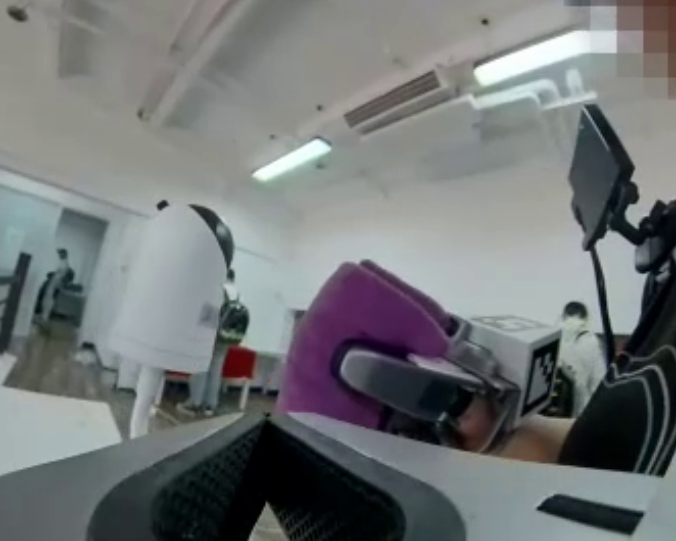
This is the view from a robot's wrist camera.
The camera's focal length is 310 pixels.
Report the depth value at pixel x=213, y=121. 3.97 m
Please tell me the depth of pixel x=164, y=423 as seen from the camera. 2.83 m
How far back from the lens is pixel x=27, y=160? 2.69 m
